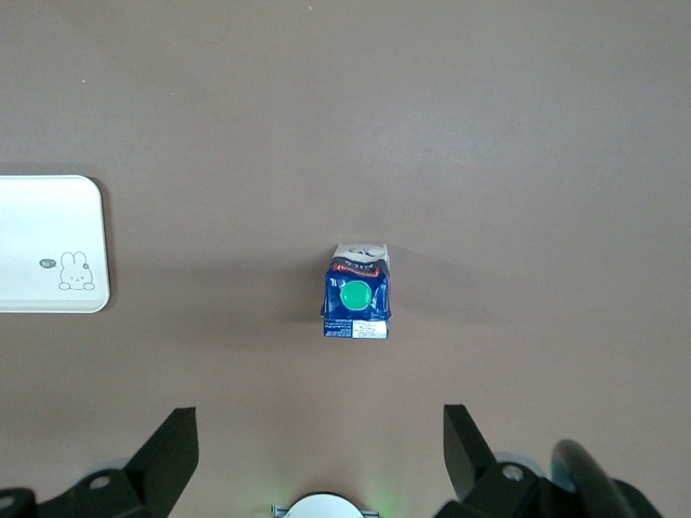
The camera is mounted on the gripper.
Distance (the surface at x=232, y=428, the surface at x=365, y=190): 463 mm
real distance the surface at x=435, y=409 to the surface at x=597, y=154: 472 mm
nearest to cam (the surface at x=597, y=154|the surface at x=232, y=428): the surface at x=597, y=154
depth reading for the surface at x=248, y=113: 631 mm
